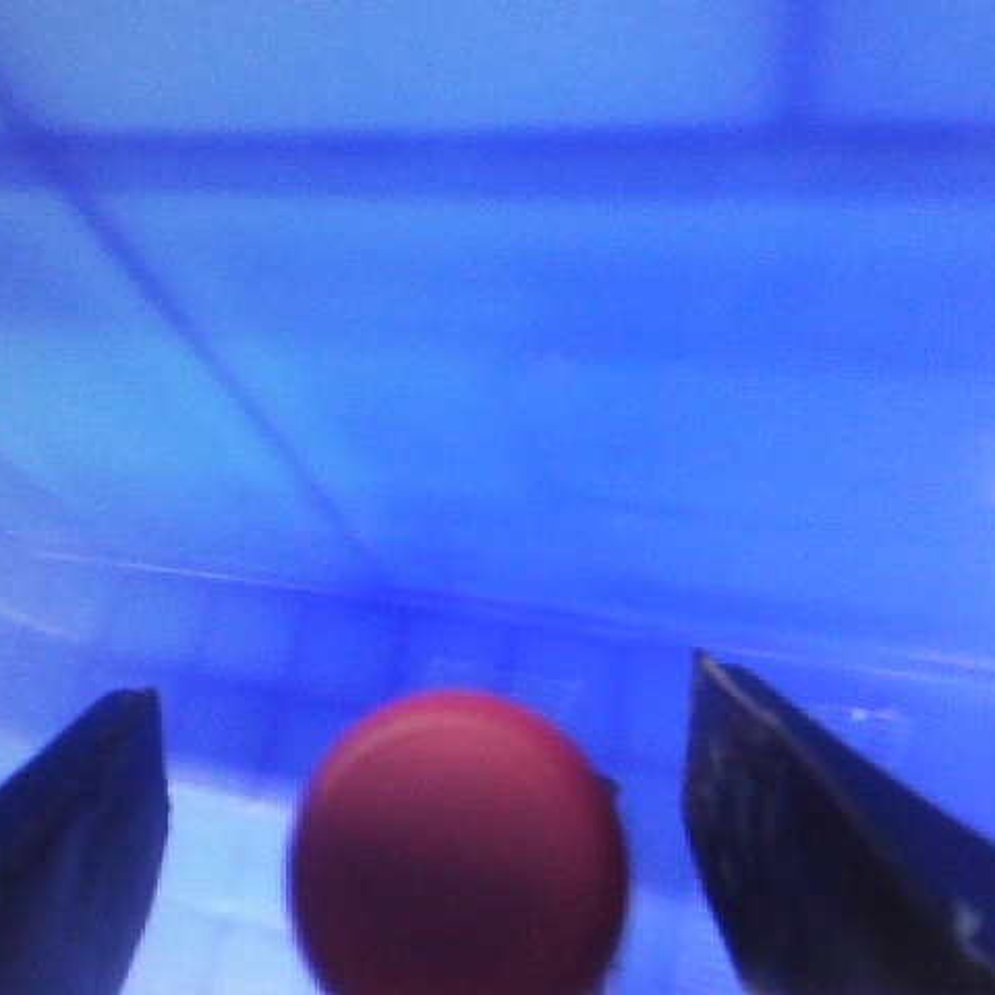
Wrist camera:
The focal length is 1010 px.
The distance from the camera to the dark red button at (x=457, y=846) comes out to eleven centimetres.
